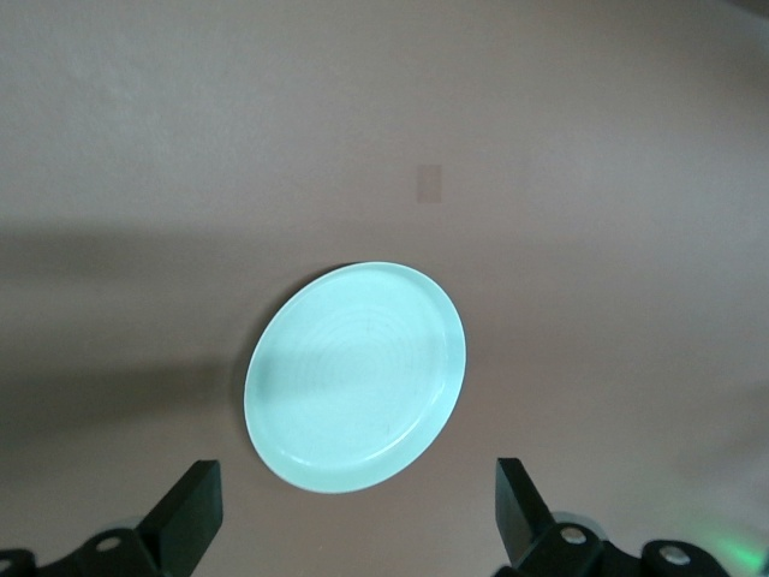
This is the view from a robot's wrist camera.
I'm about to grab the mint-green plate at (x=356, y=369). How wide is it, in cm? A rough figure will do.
around 19cm
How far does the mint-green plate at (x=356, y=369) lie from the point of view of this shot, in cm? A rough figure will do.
around 36cm
